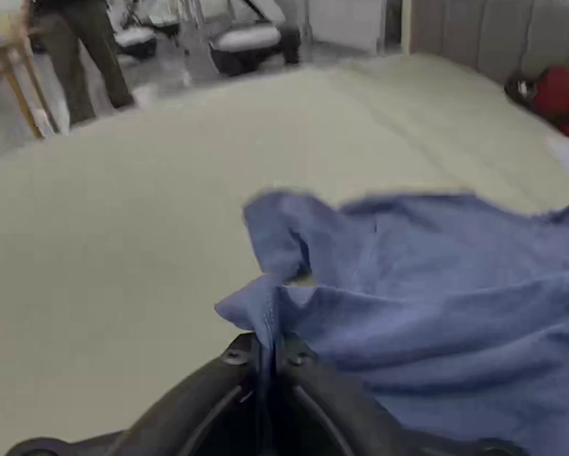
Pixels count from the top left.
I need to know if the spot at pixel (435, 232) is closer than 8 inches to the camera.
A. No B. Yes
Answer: A
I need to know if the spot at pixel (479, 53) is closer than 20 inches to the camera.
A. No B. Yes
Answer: A
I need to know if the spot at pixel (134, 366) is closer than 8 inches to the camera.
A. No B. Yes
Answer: A
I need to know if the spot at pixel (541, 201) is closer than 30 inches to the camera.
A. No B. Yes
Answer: B
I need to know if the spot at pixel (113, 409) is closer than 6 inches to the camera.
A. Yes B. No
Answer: B
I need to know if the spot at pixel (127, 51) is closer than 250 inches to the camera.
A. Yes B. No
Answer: A
